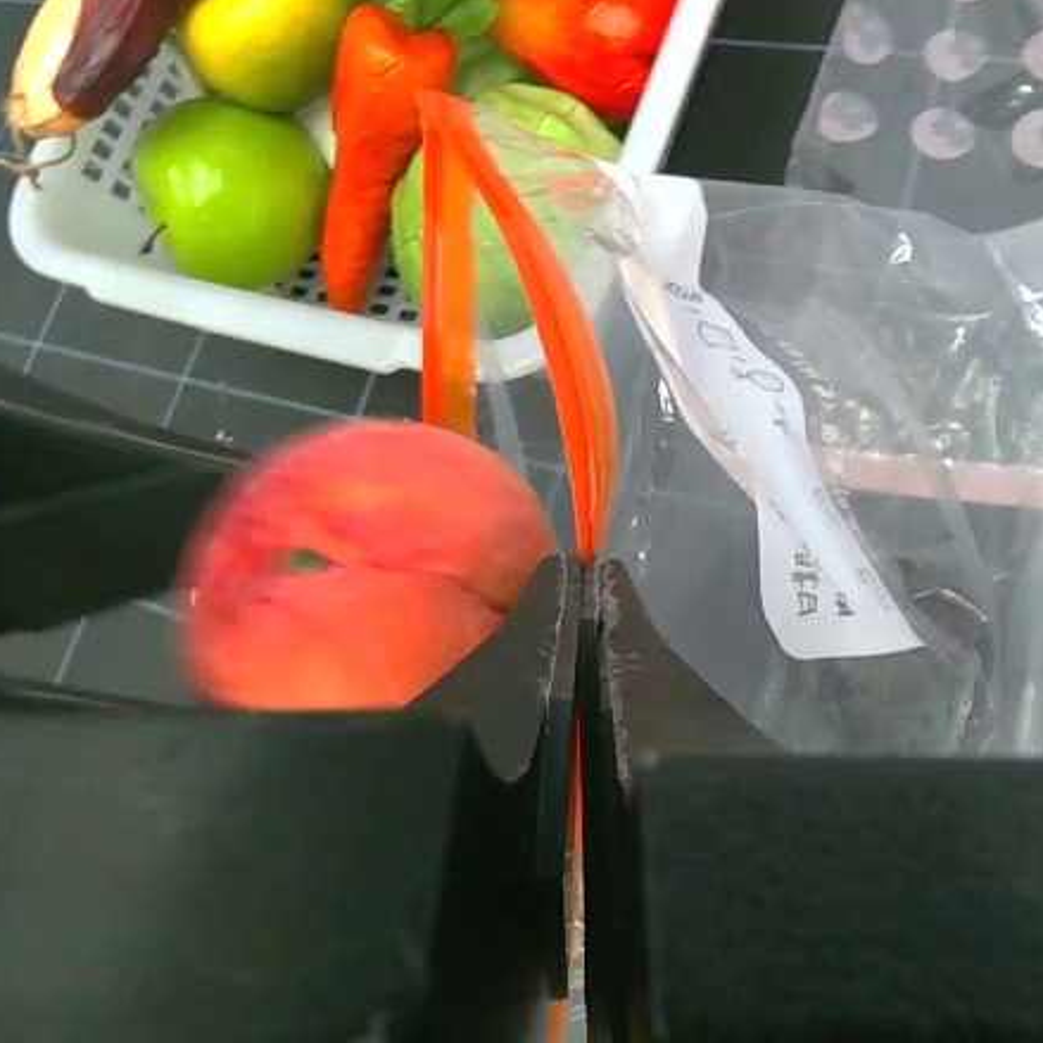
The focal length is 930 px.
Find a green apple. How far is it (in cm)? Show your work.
Position in the image: (231, 188)
Endpoints: (134, 170), (318, 216)
Size in pixels = √((318 - 134)² + (216 - 170)²) = 190 px
Physical size ≈ 7.4 cm
Distance = focal length · physical size / size in pixels = 930 · 7.4 / 190 = 36.2 cm
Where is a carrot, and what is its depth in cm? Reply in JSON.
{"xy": [369, 141], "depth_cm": 34.2}
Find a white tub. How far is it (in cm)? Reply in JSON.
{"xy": [215, 307], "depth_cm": 32.9}
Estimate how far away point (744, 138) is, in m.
0.410
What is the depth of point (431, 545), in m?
0.140
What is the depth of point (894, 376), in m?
0.354
